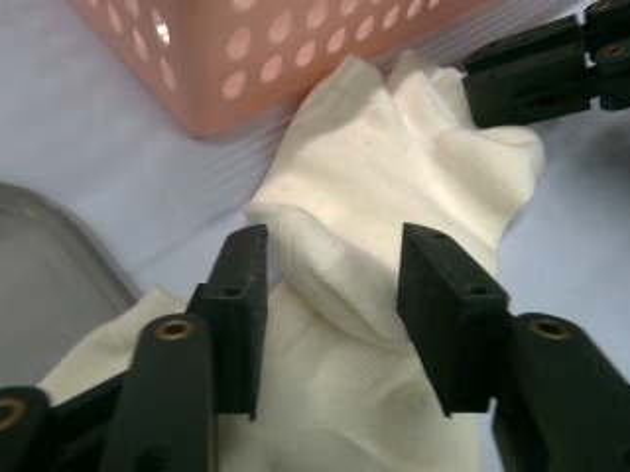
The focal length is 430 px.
**Find which of the sock at <394, 166> and the point at <583, 370> lies farther from the camera. Answer in JSON.**
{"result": "sock at <394, 166>"}

**Less than 20 centimetres between the lens and the point at <560, 333>? Answer in JSON.**
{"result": true}

**Do you think the point at <495, 368> or the point at <290, 181> is closer to the camera? Answer in JSON.**
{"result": "point at <495, 368>"}

**Estimate the distance from the camera to the point at <373, 286>. [cm] Answer in JSON.**
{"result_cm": 10.0}

**Guess how far the point at <101, 134> is from the lens. [cm] Answer in JSON.**
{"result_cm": 13.8}

**dist the sock at <394, 166> to the point at <495, 368>, in cm? Answer in JSON.**
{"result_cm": 8.1}

**Give me the range from the camera to the point at <247, 451>. [cm] Answer in JSON.**
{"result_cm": 8.0}

